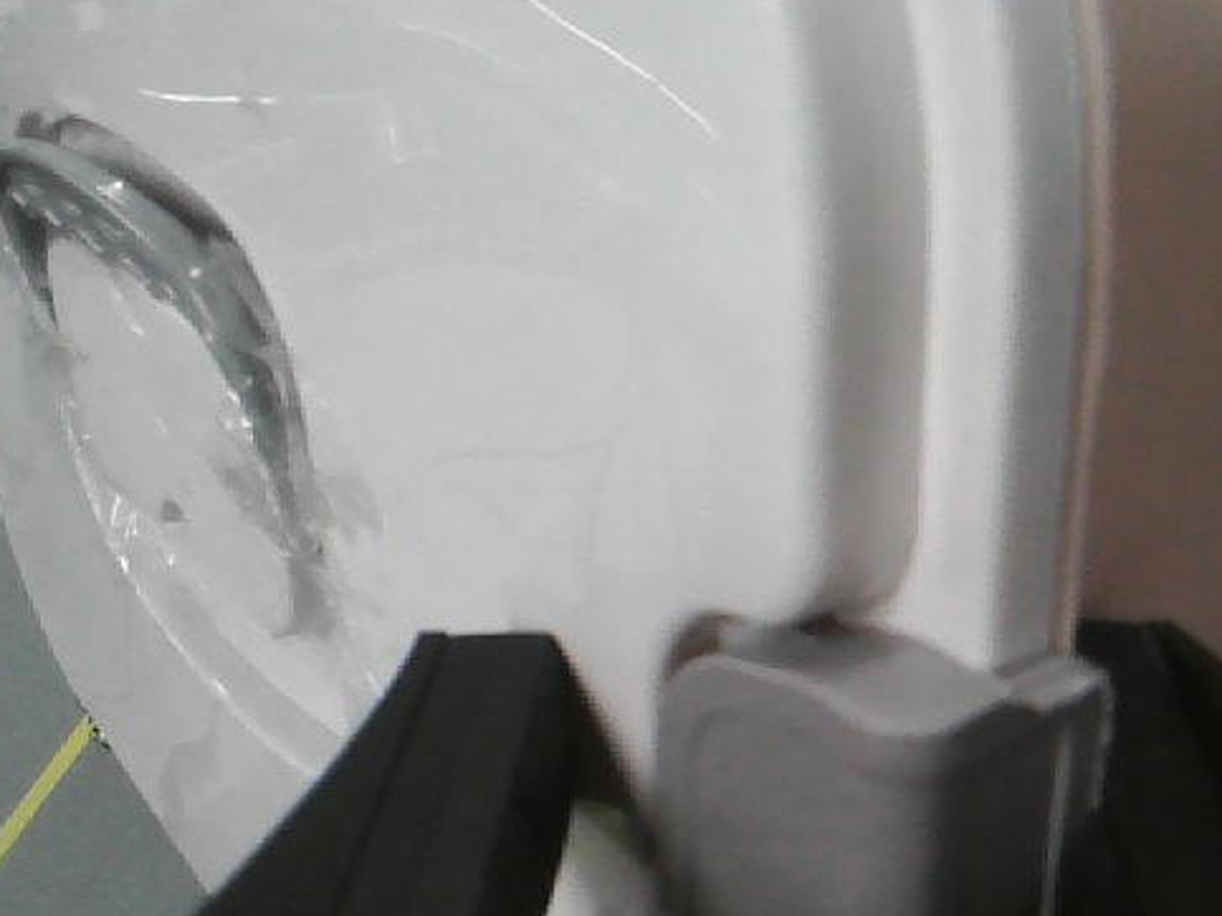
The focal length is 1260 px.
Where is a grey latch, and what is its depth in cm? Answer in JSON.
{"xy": [874, 798], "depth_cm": 7.9}
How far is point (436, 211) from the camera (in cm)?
11.4
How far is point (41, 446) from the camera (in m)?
0.269
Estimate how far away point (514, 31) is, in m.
0.097
